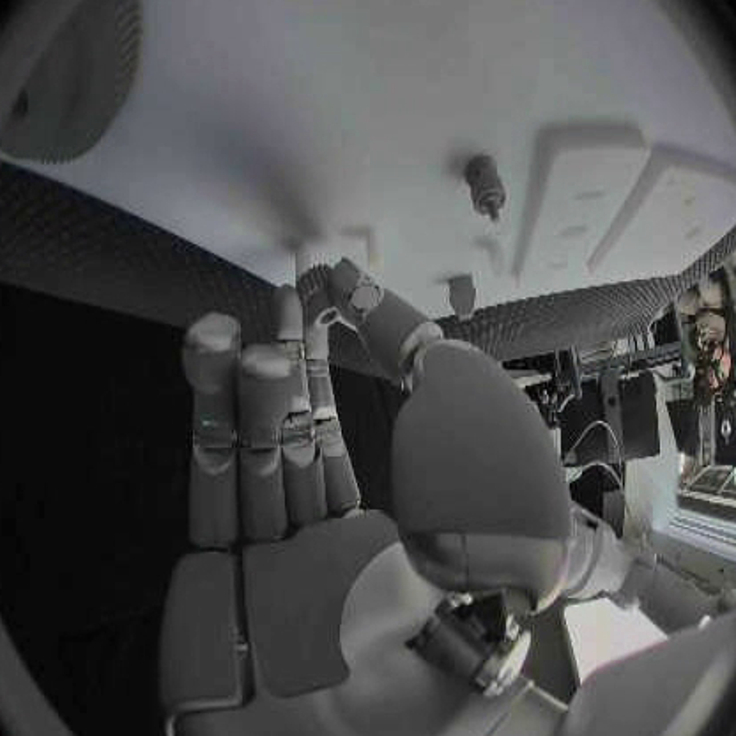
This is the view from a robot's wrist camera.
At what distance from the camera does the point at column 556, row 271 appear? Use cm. Roughly 14.7 centimeters from the viewpoint.
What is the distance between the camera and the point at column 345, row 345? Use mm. Looks like 329 millimeters.
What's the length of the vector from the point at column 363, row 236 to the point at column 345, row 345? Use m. It comes to 0.212 meters.
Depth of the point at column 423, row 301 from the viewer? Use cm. 20.7 centimeters, roughly.
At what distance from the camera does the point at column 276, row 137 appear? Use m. It's about 0.064 meters away.
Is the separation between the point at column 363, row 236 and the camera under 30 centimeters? yes
